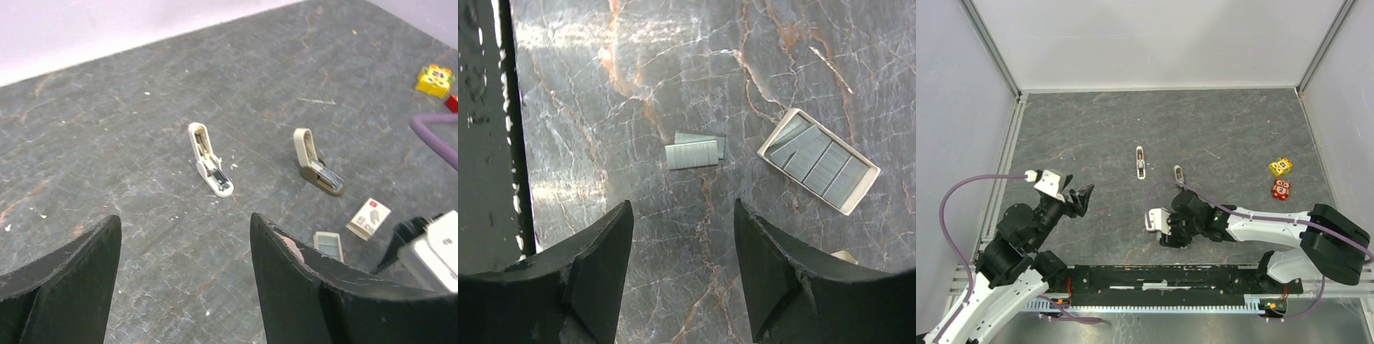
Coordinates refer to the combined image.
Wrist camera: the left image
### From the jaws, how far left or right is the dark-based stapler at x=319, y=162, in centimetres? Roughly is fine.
19 centimetres to the right, more or less.

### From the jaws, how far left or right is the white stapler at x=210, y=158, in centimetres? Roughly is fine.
4 centimetres to the right, more or less.

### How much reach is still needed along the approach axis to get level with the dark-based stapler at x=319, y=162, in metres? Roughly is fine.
0.24 metres or so.

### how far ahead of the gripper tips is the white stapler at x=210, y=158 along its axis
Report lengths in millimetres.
Estimated 245 millimetres.

